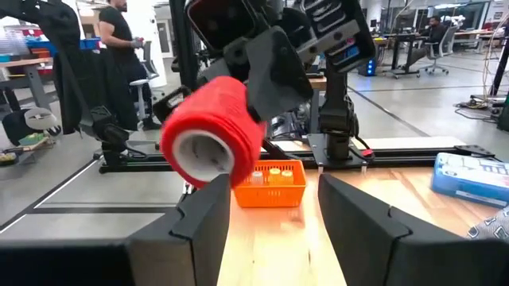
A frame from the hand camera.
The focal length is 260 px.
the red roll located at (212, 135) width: 4.6 centimetres
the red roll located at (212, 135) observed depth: 11.8 centimetres
